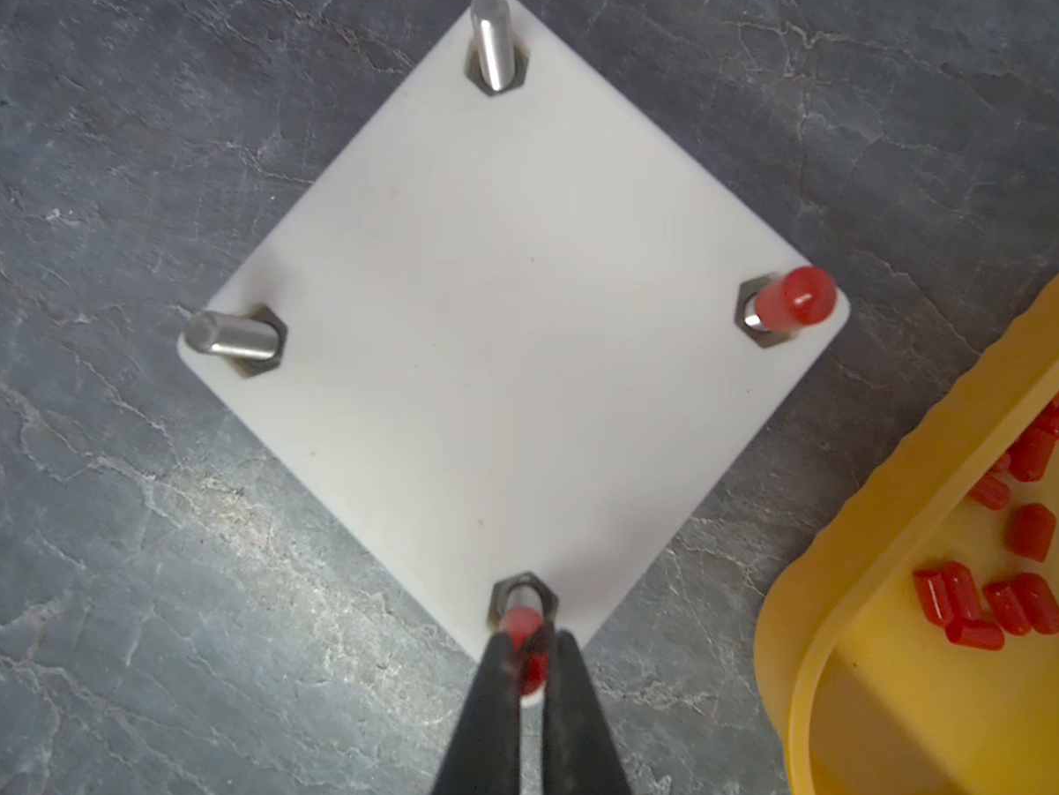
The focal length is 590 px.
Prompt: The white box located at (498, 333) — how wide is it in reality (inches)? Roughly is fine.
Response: roughly 4 inches

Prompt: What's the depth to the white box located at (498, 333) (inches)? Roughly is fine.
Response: roughly 5 inches

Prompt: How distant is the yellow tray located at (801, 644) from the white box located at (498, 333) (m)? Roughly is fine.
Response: roughly 0.13 metres

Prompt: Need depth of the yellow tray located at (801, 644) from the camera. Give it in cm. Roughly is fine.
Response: roughly 17 centimetres

